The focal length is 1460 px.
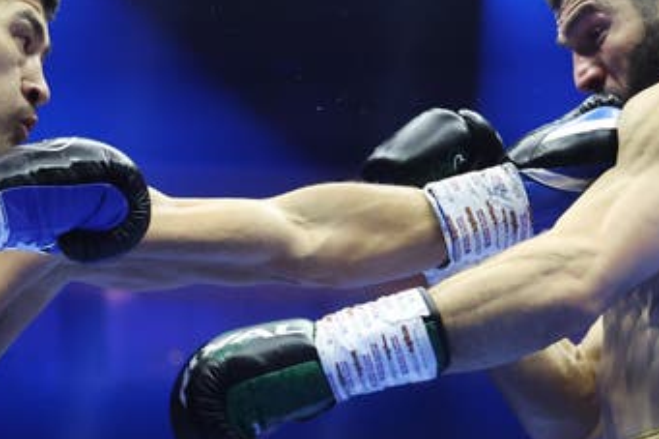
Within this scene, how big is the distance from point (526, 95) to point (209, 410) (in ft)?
13.9

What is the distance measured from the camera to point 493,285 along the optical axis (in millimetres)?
1998

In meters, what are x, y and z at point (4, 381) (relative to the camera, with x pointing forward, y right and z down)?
(6.35, -1.42, 0.71)

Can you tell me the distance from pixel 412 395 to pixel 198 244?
3895 mm

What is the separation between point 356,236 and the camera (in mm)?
2678

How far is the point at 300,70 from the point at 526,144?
346 centimetres

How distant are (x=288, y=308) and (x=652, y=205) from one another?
4.30 metres

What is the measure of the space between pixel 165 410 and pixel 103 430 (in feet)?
1.23

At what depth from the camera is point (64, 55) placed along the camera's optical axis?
592 cm

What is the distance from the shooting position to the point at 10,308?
2.58 meters

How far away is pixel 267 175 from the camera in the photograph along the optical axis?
6.24 m

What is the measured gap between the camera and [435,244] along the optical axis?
260 centimetres

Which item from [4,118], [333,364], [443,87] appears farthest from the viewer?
[443,87]

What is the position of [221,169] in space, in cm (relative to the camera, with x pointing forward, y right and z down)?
(622, -46, -21)

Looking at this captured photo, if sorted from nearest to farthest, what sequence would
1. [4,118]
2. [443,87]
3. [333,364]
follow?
[333,364], [4,118], [443,87]

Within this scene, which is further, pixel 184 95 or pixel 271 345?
pixel 184 95

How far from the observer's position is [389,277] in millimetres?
2671

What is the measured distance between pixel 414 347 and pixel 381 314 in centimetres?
7

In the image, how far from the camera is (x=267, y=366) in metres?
1.95

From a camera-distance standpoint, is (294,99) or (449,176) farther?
(294,99)

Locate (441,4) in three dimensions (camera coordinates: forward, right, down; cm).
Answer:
(587, 45, -86)

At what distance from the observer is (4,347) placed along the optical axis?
2595 millimetres

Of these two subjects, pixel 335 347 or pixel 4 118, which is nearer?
pixel 335 347
